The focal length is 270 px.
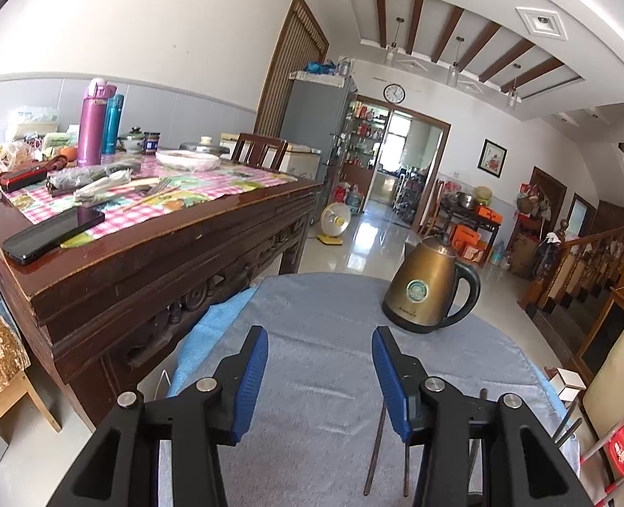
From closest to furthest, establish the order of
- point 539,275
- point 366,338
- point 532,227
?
point 366,338 → point 539,275 → point 532,227

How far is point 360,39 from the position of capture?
3.020 metres

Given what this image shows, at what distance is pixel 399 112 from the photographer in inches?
161.67

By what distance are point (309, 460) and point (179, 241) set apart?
32.5 centimetres

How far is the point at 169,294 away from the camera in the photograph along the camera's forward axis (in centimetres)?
34.1

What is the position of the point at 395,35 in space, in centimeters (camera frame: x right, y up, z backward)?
(108.1, 292.0, -264.4)

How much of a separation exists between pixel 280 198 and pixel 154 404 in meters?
0.600

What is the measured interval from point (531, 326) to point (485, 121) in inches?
134.46

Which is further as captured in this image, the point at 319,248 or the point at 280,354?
the point at 319,248

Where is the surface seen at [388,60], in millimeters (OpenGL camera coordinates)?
(867, 2253, -2507)

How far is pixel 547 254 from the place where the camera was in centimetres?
223.5

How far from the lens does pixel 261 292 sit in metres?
0.589

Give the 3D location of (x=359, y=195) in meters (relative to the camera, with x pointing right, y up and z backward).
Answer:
(0.777, 0.946, -4.367)

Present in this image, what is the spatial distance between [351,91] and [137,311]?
325.2cm

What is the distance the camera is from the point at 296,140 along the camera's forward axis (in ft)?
9.537

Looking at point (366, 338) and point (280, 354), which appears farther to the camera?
point (366, 338)

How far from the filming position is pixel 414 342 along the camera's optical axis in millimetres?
550

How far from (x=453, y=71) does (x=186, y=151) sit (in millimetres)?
3087

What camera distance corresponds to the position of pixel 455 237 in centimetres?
387.3

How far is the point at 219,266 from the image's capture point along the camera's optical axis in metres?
0.471

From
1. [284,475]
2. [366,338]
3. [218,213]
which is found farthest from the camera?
[366,338]

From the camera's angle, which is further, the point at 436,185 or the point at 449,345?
the point at 436,185

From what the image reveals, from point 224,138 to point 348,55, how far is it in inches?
135.61
